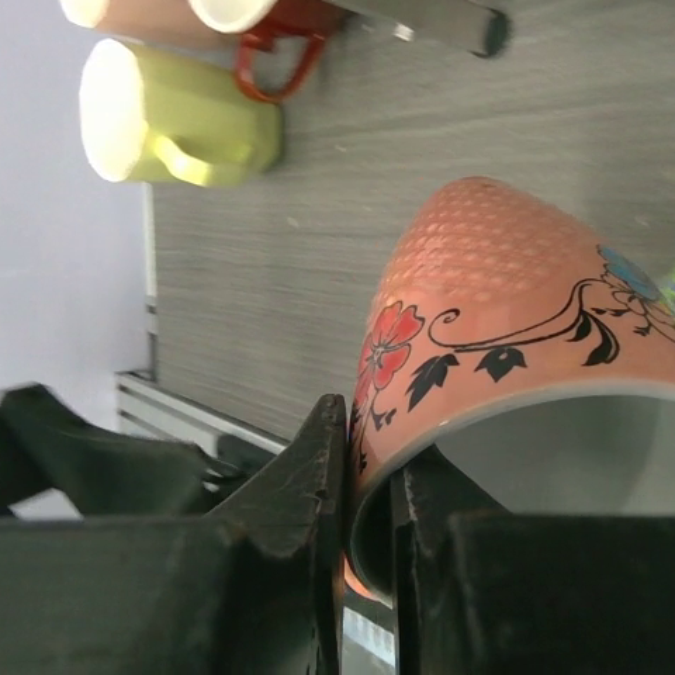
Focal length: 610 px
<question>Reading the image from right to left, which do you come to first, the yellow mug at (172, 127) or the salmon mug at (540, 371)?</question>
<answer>the salmon mug</answer>
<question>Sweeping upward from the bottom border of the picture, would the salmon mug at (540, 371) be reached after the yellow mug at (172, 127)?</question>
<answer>no</answer>
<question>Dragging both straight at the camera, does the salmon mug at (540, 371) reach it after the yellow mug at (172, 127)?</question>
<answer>no</answer>
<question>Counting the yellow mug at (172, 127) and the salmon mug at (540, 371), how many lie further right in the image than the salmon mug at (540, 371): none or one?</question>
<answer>none</answer>
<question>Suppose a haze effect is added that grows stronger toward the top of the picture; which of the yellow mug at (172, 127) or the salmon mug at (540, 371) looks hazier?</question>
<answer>the yellow mug</answer>
